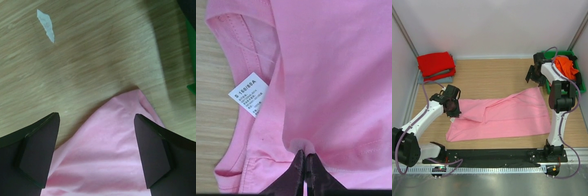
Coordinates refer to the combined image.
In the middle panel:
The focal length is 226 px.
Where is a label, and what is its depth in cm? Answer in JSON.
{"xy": [249, 94], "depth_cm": 19.7}
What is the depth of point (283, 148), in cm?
23.2
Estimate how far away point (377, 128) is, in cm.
21.2
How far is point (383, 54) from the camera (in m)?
0.183
